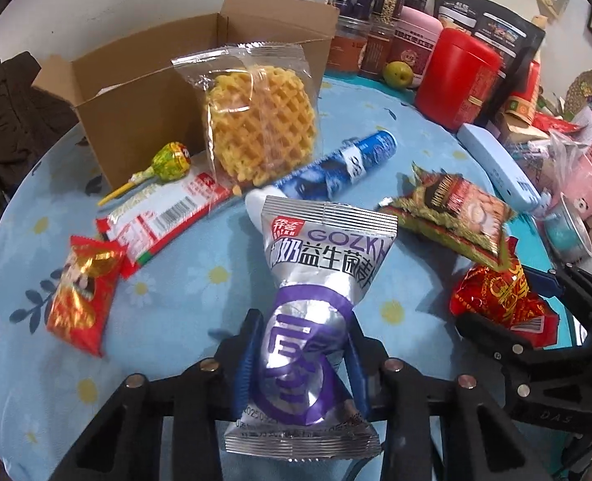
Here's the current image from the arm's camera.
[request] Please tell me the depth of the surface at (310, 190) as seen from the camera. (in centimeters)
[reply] 15 cm
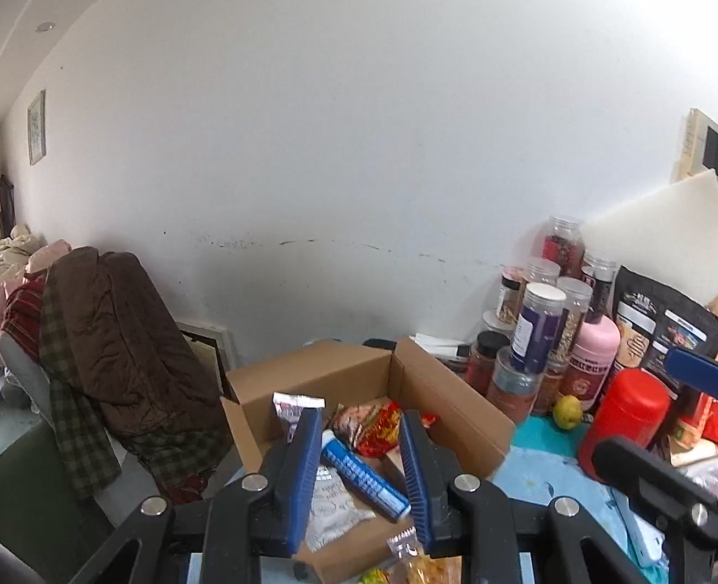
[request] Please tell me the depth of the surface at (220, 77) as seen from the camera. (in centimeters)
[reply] 62 cm
